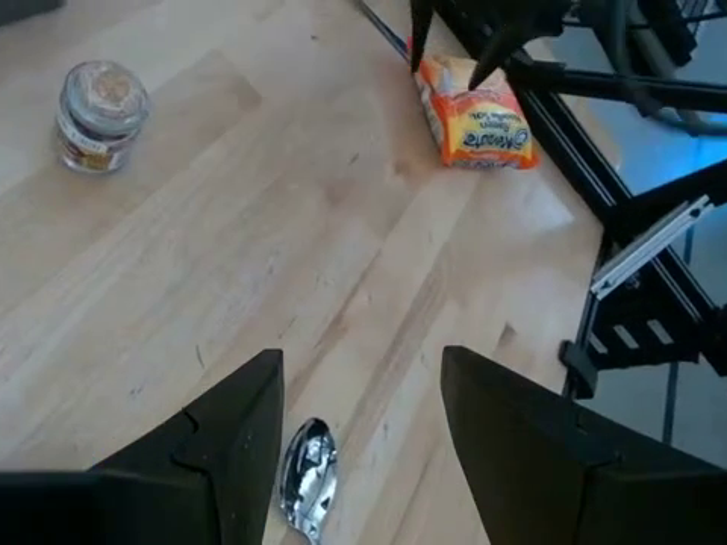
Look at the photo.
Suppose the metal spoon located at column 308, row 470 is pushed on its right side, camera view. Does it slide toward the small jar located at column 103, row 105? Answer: yes
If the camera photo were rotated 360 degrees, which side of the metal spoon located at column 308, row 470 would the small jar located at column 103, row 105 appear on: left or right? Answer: left
